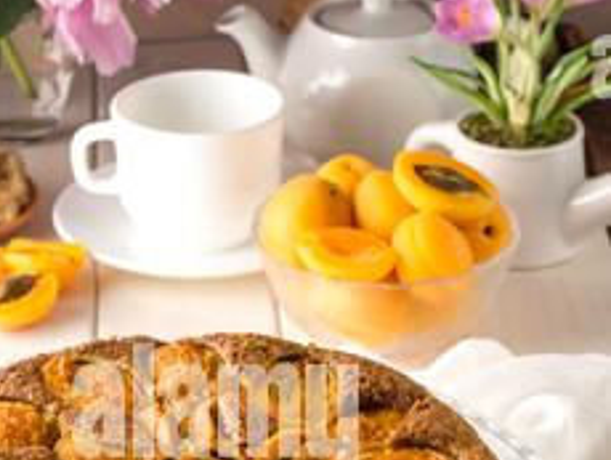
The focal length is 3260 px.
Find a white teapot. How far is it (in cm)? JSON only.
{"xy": [351, 70], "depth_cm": 184.3}
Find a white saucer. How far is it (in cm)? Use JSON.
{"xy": [118, 248], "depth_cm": 177.1}
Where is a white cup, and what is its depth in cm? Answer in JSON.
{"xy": [189, 158], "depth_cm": 174.5}
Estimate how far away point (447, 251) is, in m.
1.65
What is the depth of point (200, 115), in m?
1.81
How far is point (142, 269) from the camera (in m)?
1.75
